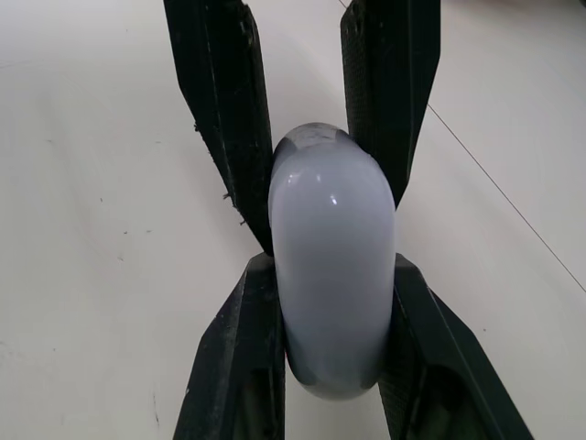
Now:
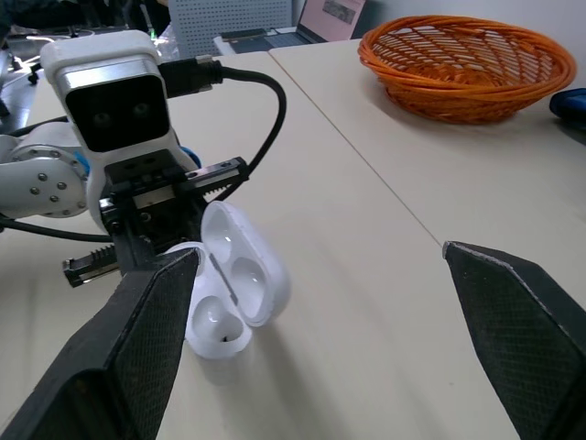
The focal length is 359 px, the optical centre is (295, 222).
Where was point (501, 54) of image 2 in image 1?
out of view
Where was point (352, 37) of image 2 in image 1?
out of view
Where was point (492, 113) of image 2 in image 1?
out of view
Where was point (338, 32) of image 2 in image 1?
out of view
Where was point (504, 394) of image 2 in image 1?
on the gripper
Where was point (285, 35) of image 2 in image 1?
out of view
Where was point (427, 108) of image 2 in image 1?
out of view
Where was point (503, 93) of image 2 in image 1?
out of view
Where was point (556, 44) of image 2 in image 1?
out of view
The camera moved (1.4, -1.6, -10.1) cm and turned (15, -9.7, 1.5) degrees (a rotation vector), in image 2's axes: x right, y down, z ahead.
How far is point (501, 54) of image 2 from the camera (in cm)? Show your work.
Match in image 1: out of view, so can't triangulate
Depth ≈ 55.9 cm
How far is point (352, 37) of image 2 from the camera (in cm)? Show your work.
Match in image 1: out of view, so can't triangulate
Depth ≈ 90.3 cm
